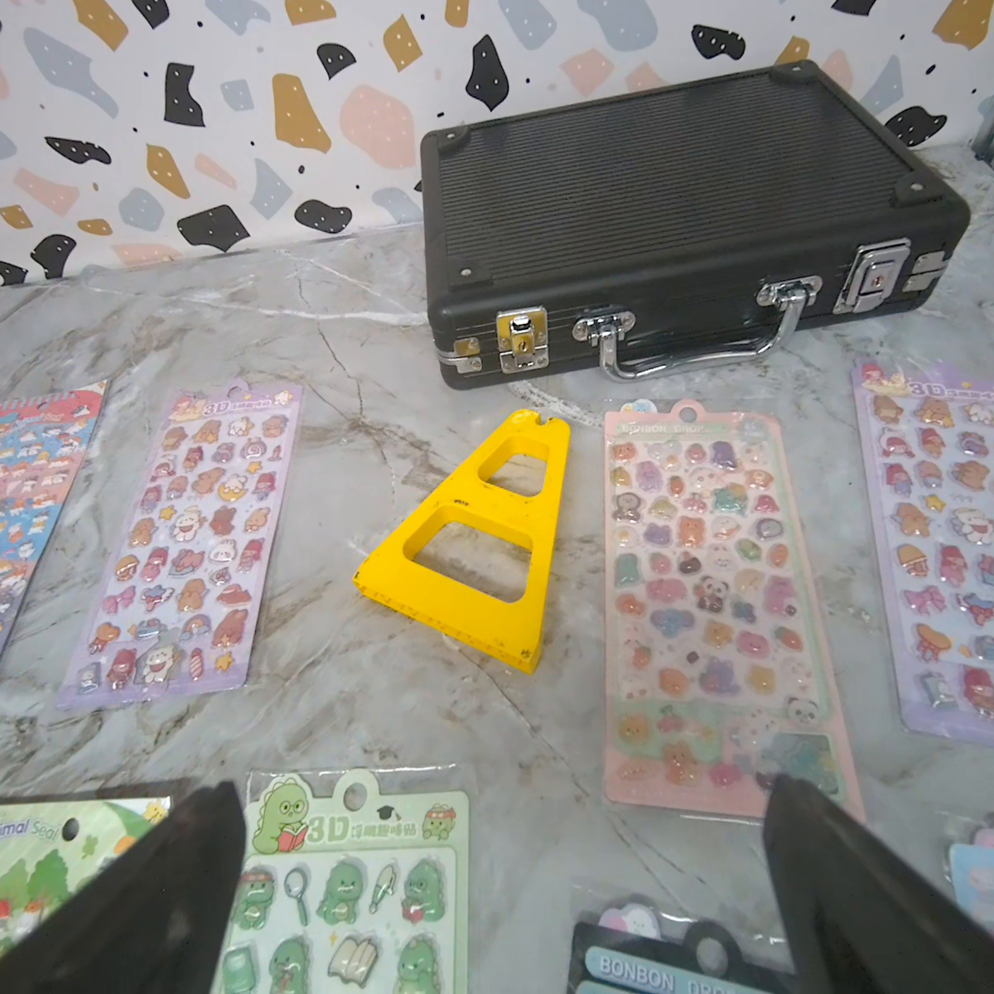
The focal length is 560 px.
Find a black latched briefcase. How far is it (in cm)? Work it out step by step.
Position in the image: (651, 229)
Edge pixels: (425, 275), (938, 178)
Size in pixels = √((938 − 425)² + (275 − 178)²) = 522 px
Real size ≈ 28.5 cm
Depth = focal length × real size / size in pixels = 560 × 28.5 / 522 = 30.6 cm
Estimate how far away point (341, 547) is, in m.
0.299
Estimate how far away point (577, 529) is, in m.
0.287
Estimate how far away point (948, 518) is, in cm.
26.6
